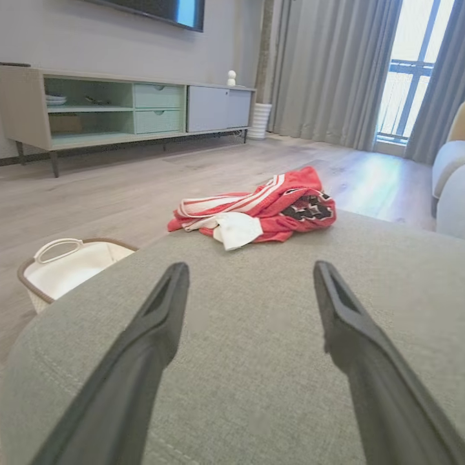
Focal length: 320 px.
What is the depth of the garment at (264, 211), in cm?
41.6
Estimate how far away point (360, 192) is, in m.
2.04
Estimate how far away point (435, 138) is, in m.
3.28
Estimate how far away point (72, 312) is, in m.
0.28
